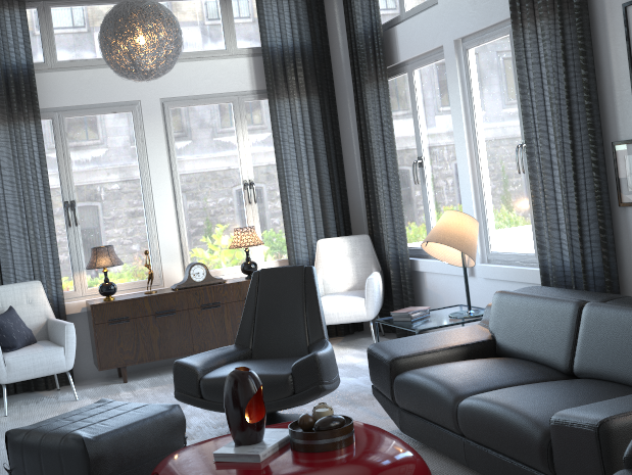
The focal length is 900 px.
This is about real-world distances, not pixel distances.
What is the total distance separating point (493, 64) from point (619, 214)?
1461mm

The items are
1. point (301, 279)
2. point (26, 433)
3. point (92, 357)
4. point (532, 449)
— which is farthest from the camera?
point (92, 357)

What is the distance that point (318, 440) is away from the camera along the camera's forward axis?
3236 mm

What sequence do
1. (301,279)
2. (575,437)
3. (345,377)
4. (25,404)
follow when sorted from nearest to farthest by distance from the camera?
(575,437)
(301,279)
(345,377)
(25,404)

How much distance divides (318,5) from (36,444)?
473 cm

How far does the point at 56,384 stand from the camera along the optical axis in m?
6.60

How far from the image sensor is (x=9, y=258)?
6.63 meters

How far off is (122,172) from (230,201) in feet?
2.93

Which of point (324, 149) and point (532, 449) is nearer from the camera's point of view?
point (532, 449)

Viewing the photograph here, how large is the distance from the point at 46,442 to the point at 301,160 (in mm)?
4022

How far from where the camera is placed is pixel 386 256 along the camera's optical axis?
23.6 ft

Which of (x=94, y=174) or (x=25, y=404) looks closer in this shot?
(x=25, y=404)

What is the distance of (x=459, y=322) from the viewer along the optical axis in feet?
16.3

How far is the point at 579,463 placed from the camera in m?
2.90

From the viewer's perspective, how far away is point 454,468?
3797 mm

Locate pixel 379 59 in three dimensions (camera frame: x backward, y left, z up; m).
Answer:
(-6.82, -0.48, 1.34)

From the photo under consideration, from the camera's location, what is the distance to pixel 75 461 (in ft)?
11.8

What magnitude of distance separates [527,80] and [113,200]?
345 centimetres

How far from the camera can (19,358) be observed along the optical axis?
19.6 feet

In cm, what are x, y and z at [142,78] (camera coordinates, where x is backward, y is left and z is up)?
(-552, 107, 98)

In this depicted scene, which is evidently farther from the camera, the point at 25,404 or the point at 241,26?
the point at 241,26

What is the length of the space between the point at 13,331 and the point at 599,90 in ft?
13.3

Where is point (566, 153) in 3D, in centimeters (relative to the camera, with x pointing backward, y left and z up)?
(-474, -131, 44)
